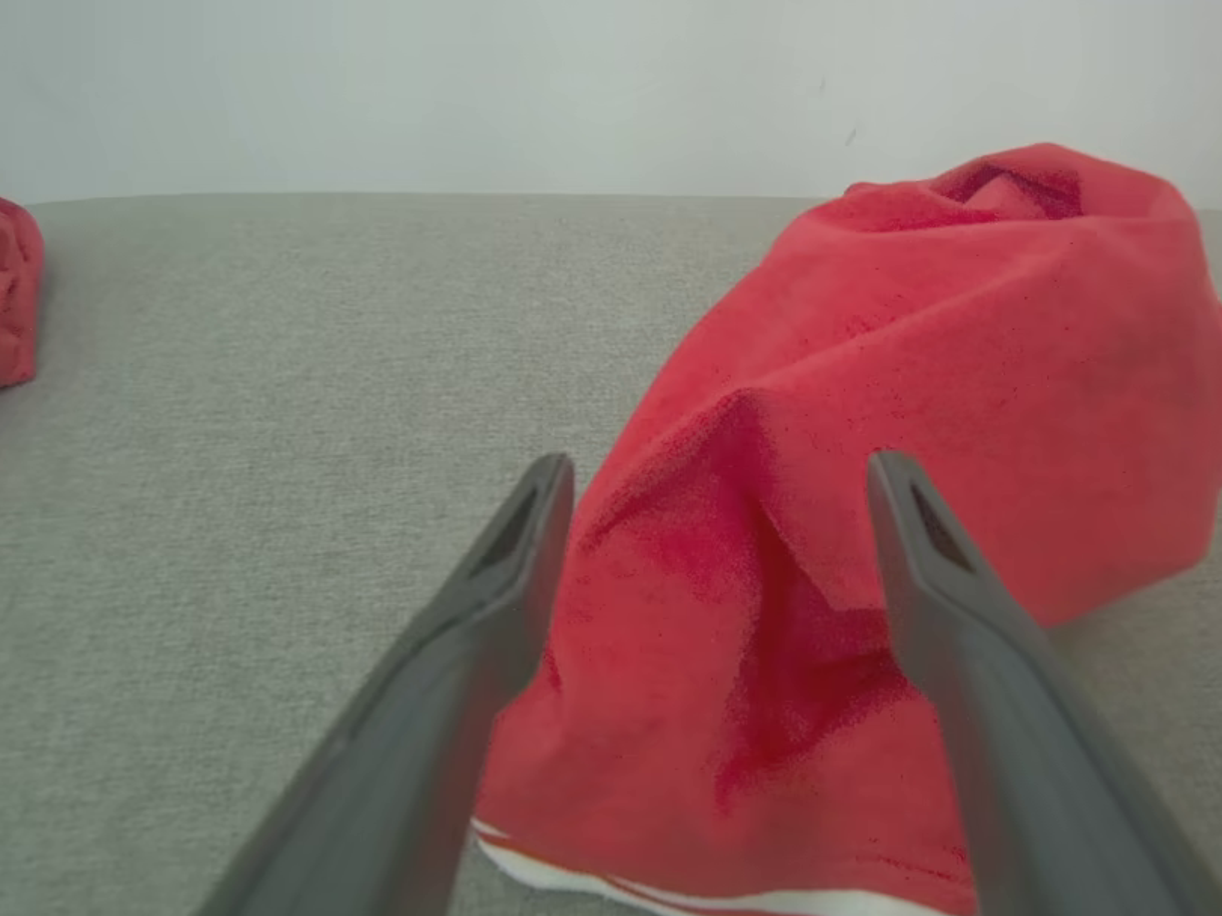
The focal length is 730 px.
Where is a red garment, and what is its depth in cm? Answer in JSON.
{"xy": [975, 320], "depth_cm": 14.2}
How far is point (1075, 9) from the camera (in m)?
0.592
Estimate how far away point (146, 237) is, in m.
0.345
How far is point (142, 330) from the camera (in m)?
0.274
